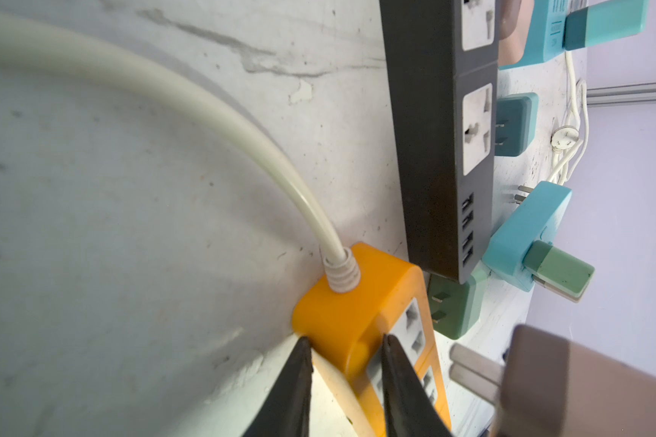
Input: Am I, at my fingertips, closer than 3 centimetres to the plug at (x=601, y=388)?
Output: no
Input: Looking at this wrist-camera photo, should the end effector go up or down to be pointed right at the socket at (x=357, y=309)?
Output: up
